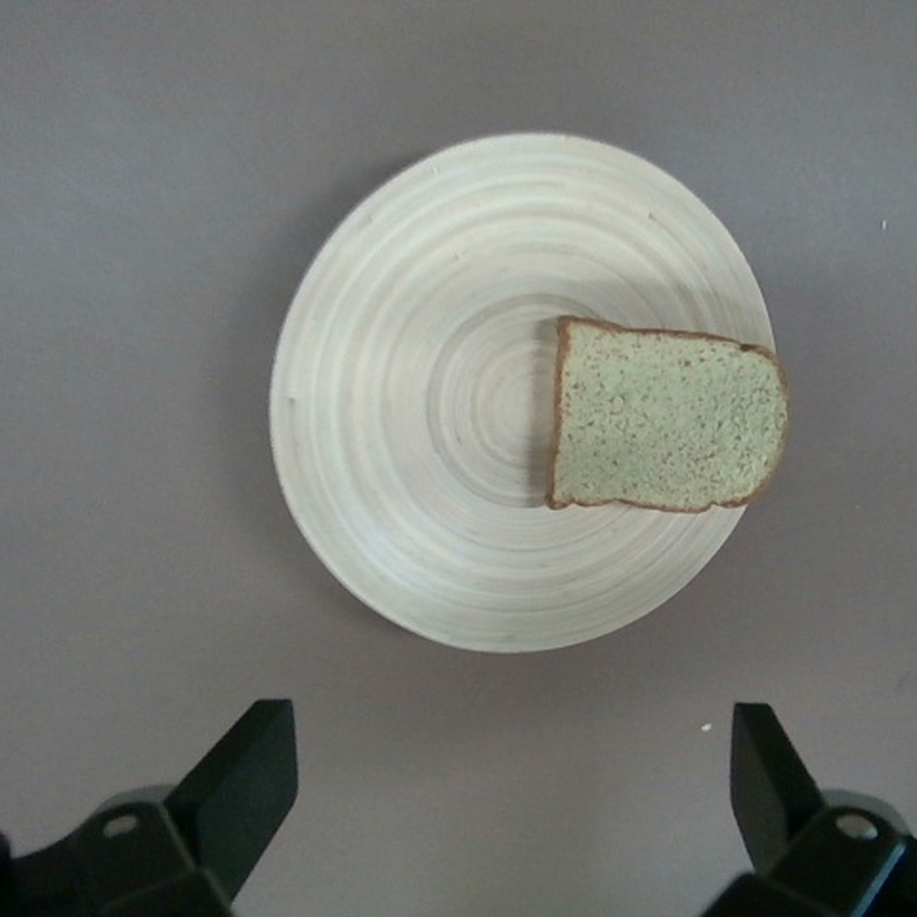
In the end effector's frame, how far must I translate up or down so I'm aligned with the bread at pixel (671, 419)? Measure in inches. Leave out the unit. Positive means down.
-2.6

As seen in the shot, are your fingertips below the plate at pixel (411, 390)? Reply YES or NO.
YES

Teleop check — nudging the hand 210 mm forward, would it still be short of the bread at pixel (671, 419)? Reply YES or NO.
YES

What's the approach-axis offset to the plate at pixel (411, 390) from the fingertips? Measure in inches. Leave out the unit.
11.1

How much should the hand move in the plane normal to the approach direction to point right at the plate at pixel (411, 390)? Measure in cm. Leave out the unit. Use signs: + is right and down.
(-7.8, -8.3)

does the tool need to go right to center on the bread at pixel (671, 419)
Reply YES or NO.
YES

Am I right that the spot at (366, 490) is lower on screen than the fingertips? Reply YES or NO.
NO

